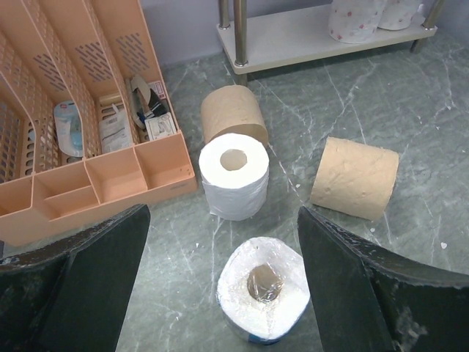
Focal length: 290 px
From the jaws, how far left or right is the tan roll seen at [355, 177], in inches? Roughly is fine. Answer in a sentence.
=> The left/right gap between the gripper fingers and the tan roll seen at [355, 177] measures 7 inches to the right.
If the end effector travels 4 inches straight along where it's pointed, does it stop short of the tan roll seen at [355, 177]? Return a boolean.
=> true
